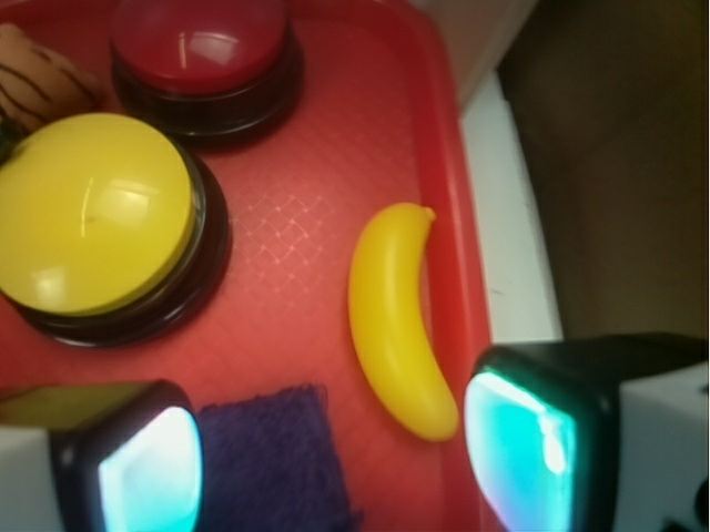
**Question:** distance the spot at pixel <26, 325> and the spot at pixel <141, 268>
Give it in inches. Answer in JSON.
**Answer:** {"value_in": 2.6}

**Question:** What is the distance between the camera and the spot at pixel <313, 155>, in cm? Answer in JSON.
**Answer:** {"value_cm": 17.0}

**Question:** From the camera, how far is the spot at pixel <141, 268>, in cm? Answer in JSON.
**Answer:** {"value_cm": 11.2}

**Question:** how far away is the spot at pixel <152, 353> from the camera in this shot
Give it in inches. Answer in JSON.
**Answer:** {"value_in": 5.4}

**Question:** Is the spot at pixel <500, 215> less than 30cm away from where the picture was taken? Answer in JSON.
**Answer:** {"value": true}

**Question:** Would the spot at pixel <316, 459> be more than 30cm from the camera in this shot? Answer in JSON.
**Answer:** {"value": false}

